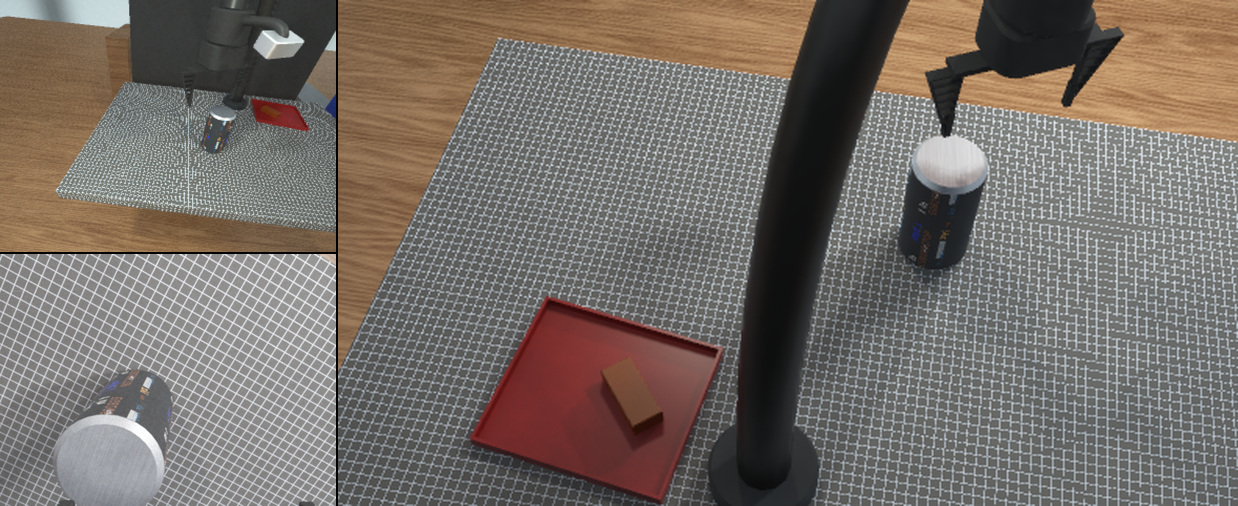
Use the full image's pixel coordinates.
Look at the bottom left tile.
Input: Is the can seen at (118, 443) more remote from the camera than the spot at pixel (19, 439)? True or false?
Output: false
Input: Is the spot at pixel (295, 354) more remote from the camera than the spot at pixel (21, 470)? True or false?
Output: false
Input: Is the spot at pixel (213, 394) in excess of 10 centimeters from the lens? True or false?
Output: true
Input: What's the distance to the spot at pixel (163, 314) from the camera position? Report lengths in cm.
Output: roughly 28.9 centimeters
